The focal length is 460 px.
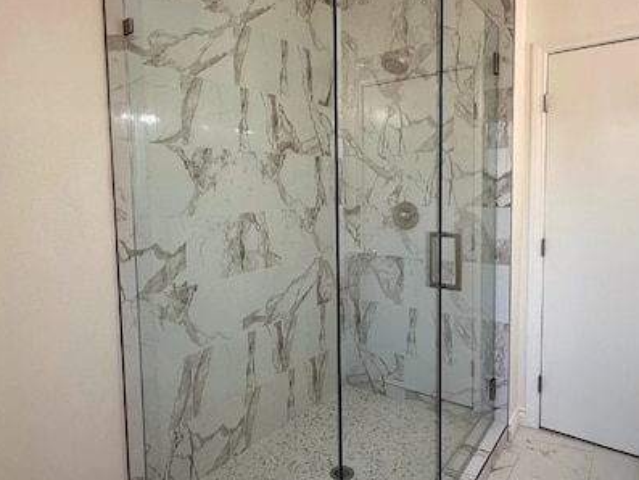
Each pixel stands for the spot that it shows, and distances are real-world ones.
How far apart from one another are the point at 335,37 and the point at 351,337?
160cm

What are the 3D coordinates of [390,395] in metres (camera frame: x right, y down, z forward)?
(0.40, 0.87, 2.54)

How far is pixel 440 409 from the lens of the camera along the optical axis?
7.17ft

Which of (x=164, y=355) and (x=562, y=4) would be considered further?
(x=562, y=4)

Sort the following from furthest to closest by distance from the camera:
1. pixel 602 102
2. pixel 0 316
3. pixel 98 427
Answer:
pixel 602 102 → pixel 98 427 → pixel 0 316

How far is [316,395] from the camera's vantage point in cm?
247

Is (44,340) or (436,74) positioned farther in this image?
(436,74)

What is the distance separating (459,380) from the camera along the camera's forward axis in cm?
233

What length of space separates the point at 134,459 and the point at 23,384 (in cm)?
56

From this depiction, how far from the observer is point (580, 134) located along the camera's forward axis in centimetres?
225

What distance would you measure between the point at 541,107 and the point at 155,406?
2.31 meters

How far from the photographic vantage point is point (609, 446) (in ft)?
7.40

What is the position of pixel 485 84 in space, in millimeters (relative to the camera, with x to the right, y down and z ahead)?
(854, -797, 2349)

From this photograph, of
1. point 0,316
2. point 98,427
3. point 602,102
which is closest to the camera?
point 0,316

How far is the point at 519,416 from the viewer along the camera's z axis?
2.50 meters

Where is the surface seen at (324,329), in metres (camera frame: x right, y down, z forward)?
(0.03, 0.50, 2.54)

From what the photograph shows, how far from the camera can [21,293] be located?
4.78 ft

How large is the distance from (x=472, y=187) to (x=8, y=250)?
2.01 m

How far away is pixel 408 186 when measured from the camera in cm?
239

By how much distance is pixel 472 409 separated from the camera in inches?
92.8

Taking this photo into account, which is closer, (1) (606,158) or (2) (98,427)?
(2) (98,427)

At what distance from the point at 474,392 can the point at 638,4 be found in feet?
6.54

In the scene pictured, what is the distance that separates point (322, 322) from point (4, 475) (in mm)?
1525
